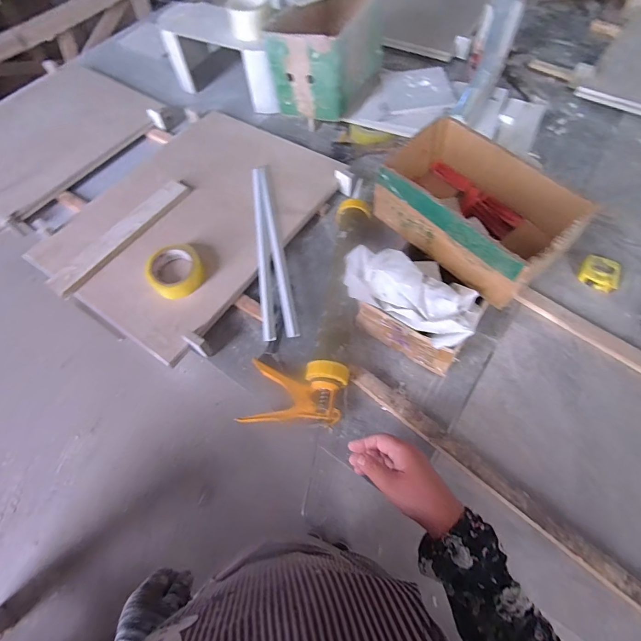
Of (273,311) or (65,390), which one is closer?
(273,311)

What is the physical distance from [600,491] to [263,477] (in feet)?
3.533

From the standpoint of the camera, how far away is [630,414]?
1.813ft

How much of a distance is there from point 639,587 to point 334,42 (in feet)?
3.185

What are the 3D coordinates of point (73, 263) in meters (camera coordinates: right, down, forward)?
(-0.479, -0.111, 0.701)

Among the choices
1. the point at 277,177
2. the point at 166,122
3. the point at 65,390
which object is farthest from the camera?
the point at 65,390

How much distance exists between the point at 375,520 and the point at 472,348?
85.7 cm

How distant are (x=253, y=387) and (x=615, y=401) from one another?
0.576 meters

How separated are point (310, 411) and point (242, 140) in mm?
649

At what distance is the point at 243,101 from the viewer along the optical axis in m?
1.002

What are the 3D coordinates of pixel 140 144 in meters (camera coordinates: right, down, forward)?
(-0.457, -0.447, 0.920)

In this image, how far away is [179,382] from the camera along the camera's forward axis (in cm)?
151.2

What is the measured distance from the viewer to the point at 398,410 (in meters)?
0.558

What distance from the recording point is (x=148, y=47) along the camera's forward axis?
44.46 inches

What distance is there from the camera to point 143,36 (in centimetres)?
114.0

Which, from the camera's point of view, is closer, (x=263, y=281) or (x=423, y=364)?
(x=423, y=364)

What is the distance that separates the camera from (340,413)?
0.557 meters

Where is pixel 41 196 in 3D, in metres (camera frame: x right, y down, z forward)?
(-0.630, -0.280, 0.818)

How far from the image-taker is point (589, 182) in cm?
76.3

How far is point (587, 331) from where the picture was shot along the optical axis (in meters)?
0.610

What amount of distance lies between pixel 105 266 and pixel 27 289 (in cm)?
130.3

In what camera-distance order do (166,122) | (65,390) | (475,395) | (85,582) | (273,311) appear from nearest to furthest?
(475,395) → (273,311) → (166,122) → (85,582) → (65,390)

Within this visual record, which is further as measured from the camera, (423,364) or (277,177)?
(277,177)
